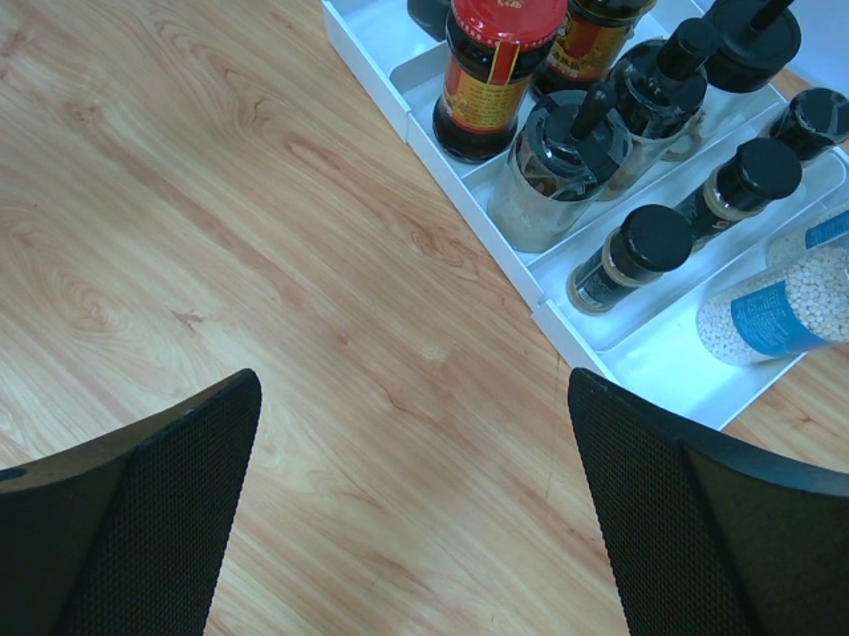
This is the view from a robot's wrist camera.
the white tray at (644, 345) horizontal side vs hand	right
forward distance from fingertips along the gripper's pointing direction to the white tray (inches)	6.0
